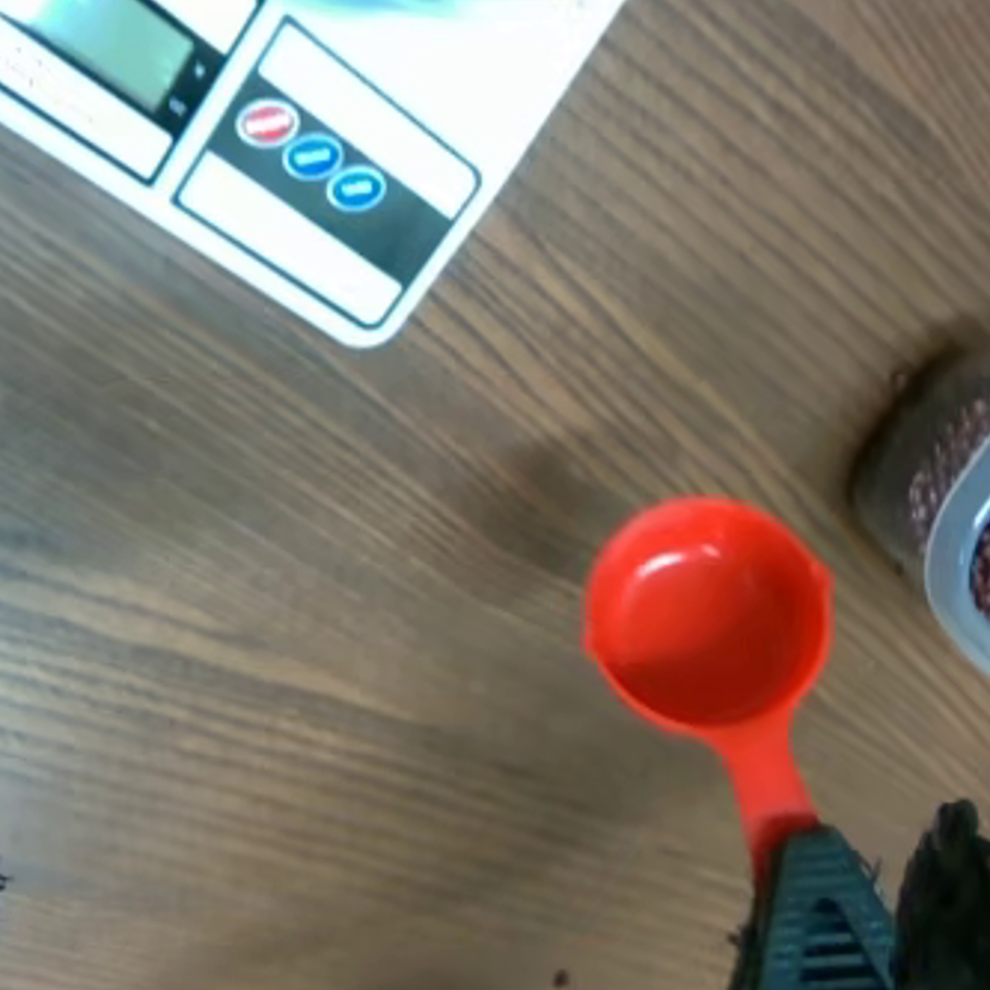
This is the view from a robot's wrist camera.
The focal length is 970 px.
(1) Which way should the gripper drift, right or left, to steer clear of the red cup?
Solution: Left.
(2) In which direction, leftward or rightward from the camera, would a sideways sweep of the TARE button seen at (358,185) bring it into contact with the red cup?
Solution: Rightward.
